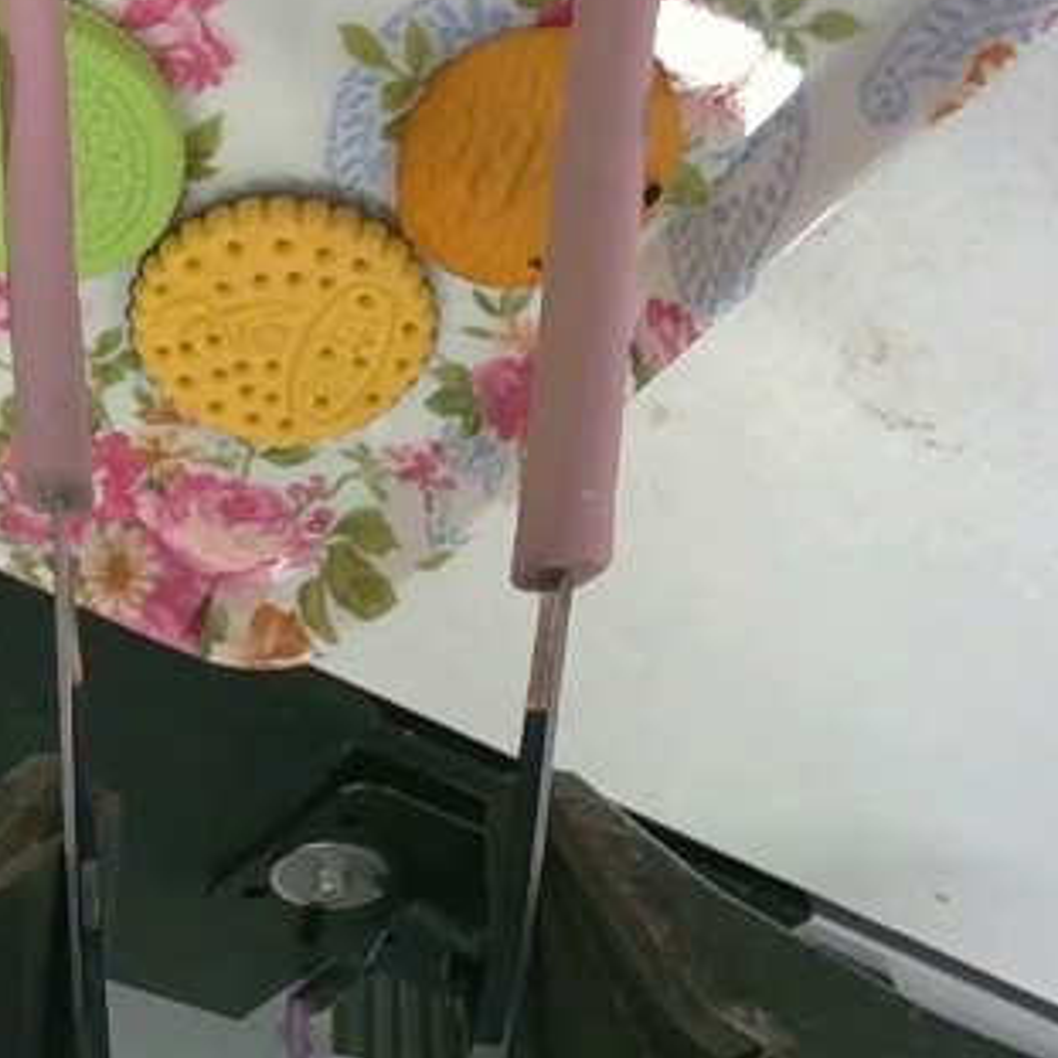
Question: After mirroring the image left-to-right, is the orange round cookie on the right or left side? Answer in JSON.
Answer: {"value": "right"}

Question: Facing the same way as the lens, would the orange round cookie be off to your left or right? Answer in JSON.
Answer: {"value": "left"}

